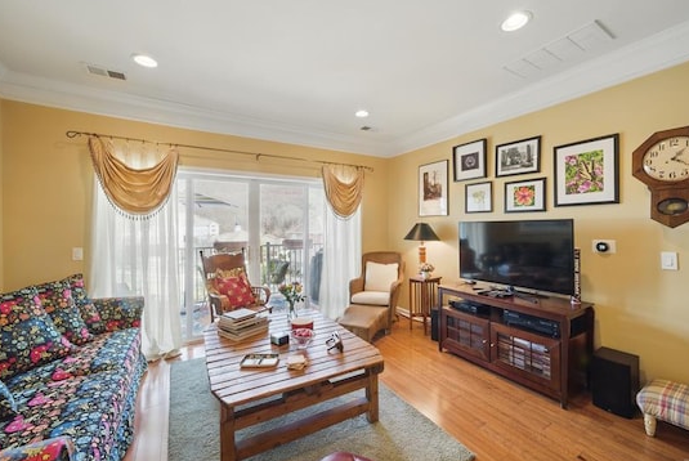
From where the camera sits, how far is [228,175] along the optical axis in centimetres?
358

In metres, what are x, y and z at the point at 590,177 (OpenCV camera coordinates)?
(2.10, -0.46, 2.41)

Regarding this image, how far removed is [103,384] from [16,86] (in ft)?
8.90

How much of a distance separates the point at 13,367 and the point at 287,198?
2.79 meters

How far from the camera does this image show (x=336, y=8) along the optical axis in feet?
5.67

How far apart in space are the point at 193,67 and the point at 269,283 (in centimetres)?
255

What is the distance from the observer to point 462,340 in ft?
9.64

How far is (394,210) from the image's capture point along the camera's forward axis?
4663 millimetres

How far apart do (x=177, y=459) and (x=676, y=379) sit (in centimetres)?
335

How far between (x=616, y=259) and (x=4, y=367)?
13.9 feet

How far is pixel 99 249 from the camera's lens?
290cm

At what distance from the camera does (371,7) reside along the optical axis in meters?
1.71

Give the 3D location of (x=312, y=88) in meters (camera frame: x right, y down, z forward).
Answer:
(-0.30, -1.36, 2.77)

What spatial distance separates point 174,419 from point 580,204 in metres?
3.64

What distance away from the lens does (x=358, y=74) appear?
2.50 meters

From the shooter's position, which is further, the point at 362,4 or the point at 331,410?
the point at 331,410

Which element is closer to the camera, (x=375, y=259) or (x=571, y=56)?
(x=571, y=56)

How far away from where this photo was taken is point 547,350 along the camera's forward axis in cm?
225

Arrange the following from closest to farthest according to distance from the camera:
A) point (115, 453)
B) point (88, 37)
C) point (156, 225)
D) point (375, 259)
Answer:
1. point (115, 453)
2. point (88, 37)
3. point (156, 225)
4. point (375, 259)

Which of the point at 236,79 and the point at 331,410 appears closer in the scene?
the point at 331,410

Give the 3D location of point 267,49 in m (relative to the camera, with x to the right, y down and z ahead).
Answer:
(-0.57, -1.34, 2.15)

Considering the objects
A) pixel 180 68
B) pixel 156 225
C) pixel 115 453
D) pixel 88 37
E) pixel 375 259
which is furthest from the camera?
pixel 375 259

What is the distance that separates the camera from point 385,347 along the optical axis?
3368 mm
